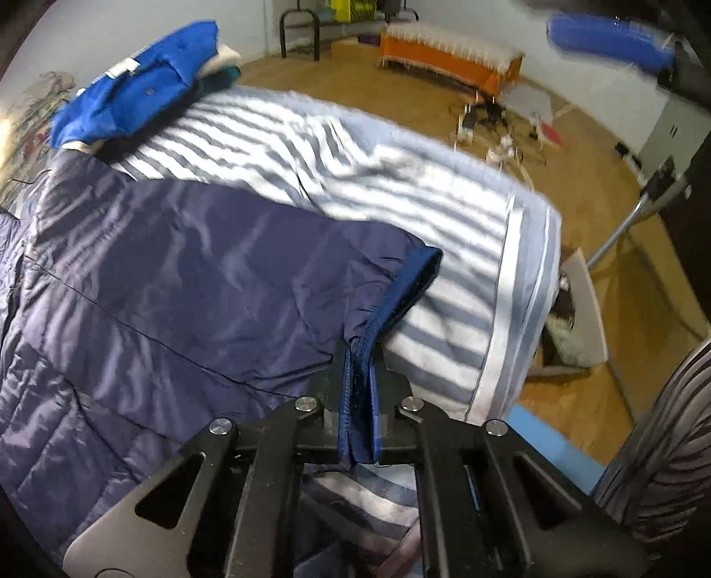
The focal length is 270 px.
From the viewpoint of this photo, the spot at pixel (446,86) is 109.8 centimetres away.
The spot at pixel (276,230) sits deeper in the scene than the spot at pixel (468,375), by 2.5 centimetres.
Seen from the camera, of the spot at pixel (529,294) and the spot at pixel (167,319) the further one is the spot at pixel (529,294).
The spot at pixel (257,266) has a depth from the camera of 16.6 centimetres.
